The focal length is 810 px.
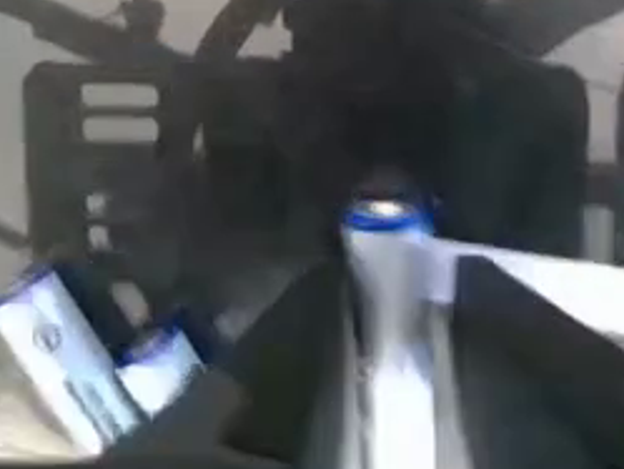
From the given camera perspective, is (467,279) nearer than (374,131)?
Yes

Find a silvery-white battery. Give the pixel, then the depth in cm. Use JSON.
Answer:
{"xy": [397, 392], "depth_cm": 10.6}

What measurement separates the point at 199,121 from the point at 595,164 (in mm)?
59

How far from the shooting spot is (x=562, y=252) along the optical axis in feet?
0.402

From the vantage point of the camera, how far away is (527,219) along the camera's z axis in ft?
0.397

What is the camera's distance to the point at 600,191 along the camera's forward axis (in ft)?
0.390

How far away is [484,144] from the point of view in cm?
11.8

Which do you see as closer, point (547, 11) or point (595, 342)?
point (595, 342)

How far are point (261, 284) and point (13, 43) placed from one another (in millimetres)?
52

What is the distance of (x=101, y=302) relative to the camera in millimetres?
132

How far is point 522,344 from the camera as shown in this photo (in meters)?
0.077

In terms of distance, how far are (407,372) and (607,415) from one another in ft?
0.140

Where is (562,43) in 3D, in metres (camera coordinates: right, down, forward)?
(0.036, -0.027, 0.112)

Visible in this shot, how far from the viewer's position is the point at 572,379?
0.230 ft

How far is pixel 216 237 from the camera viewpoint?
126mm

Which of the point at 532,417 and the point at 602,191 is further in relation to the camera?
the point at 602,191

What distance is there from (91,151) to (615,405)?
0.281 ft

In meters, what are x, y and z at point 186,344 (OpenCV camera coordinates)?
(-0.020, 0.017, 0.131)
